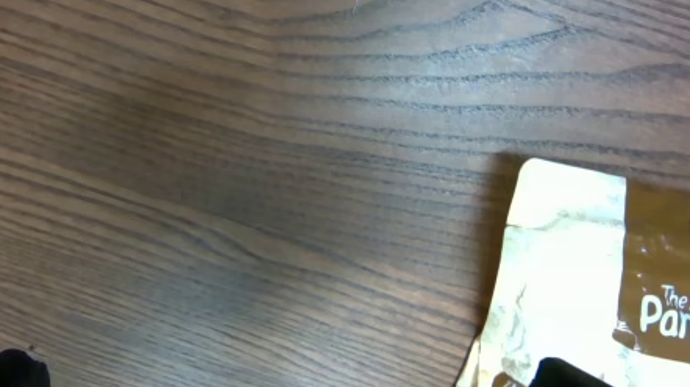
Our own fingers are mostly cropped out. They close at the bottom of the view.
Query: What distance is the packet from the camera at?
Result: It's roughly 0.191 m from the lens.
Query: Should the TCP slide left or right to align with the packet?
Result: From what I can see, right.
